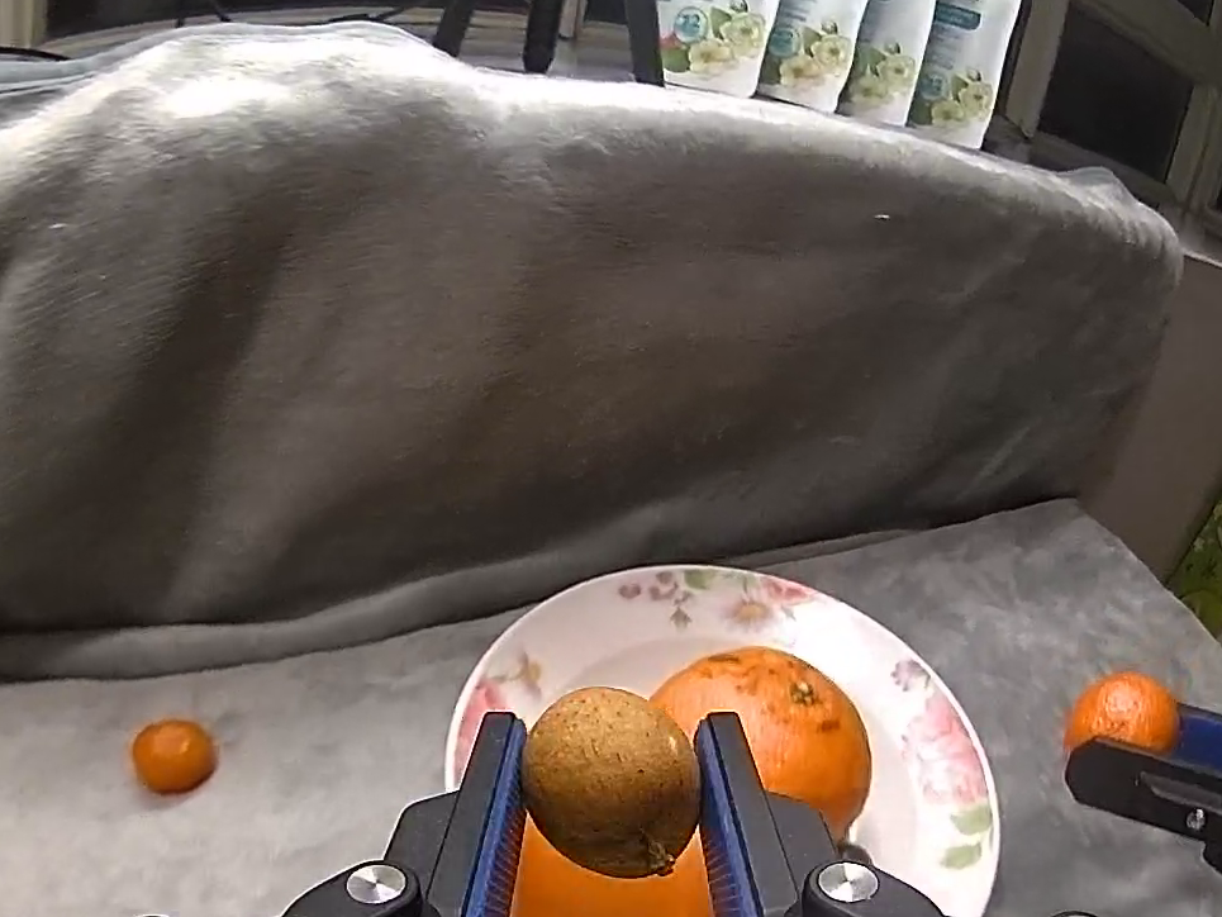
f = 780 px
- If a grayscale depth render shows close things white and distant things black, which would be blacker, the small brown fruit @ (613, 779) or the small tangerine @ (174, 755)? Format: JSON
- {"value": "the small tangerine"}
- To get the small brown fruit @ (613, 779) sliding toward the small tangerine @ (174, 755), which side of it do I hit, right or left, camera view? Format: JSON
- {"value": "right"}
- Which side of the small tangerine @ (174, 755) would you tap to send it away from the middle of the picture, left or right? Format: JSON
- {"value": "right"}
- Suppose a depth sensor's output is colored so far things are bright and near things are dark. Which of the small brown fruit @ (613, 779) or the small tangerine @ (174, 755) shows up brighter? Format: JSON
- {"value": "the small tangerine"}
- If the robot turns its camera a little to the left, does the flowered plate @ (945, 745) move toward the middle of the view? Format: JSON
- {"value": "no"}
